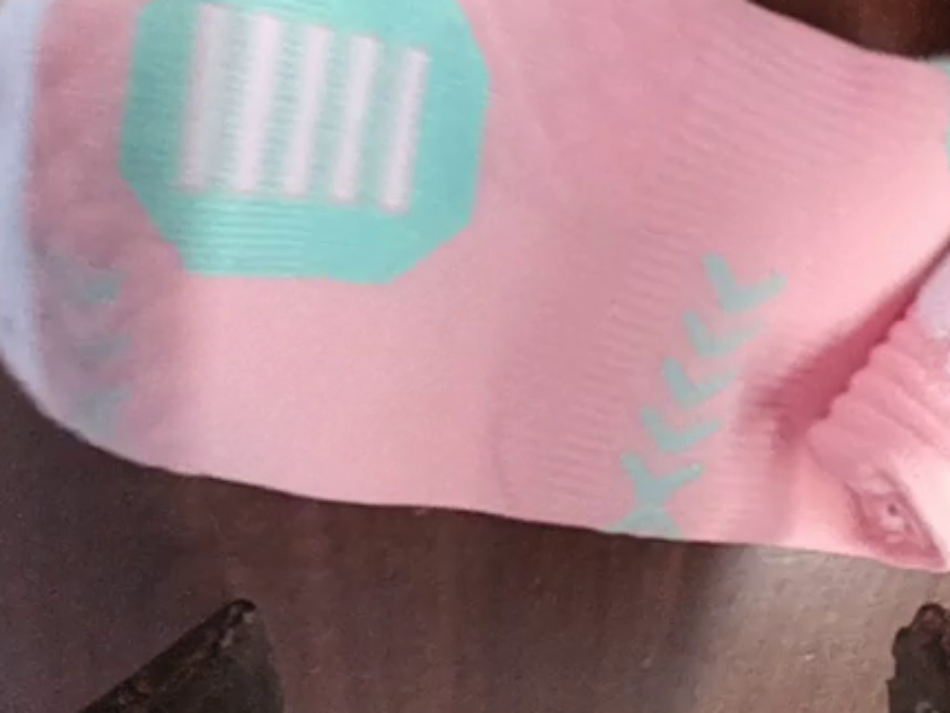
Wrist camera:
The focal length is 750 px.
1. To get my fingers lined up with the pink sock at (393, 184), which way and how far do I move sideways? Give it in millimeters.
28 millimeters left.
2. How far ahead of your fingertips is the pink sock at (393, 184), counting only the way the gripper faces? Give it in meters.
0.039 meters.
